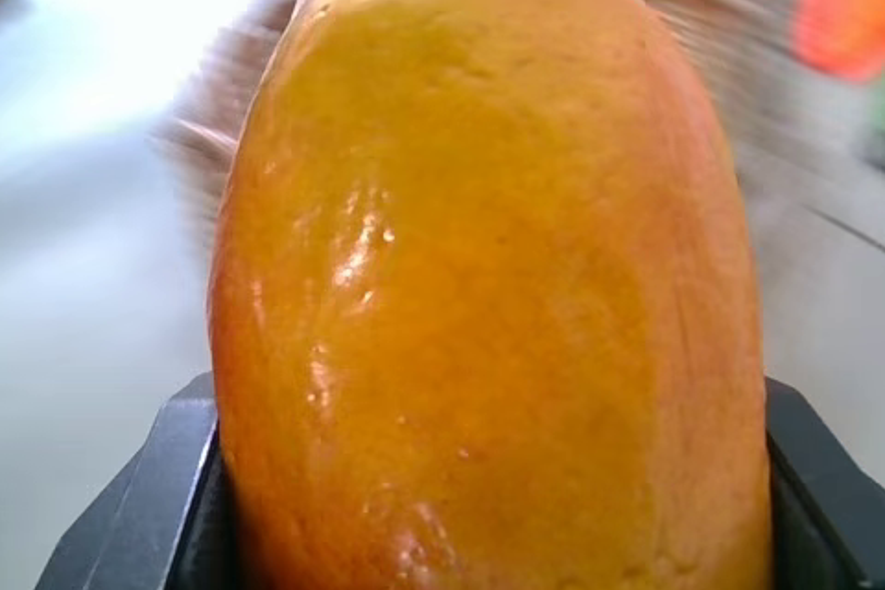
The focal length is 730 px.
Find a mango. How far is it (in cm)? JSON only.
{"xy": [493, 354], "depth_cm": 5.6}
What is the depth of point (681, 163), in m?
0.062
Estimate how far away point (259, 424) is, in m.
0.062
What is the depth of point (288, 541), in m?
0.061
